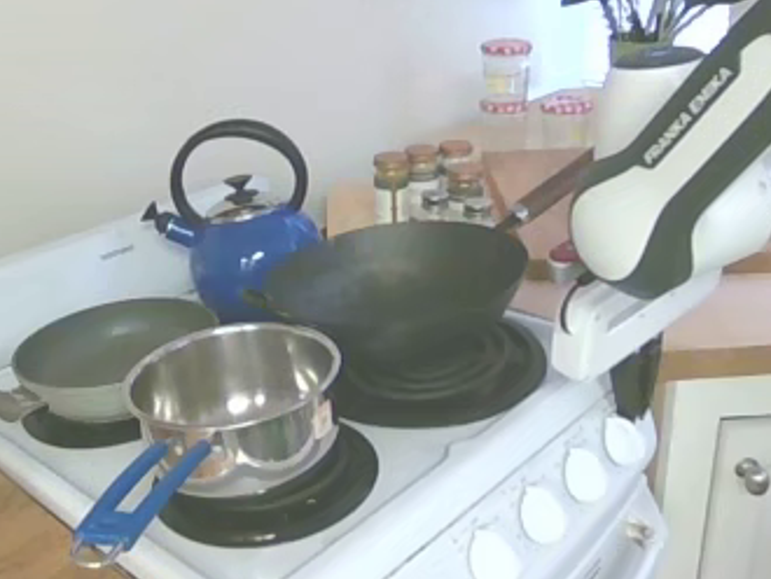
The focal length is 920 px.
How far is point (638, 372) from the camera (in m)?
0.815
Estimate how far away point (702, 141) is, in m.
0.530
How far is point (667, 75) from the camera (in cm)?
65.7
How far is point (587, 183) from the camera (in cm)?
62.0
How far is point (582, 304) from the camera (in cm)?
73.0
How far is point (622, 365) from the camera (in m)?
0.818
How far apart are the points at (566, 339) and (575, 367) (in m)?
0.024
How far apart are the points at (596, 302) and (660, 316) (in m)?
0.098
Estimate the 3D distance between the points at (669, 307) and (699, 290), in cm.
4.6
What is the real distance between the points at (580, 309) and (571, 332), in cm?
2.2
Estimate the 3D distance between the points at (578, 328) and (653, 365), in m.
0.140
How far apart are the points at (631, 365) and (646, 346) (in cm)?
2.1
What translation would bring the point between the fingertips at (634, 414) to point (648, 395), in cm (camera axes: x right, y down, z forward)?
0.7, -2.0, -1.8
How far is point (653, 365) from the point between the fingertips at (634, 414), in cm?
6.0
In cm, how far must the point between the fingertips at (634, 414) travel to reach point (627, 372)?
6.4
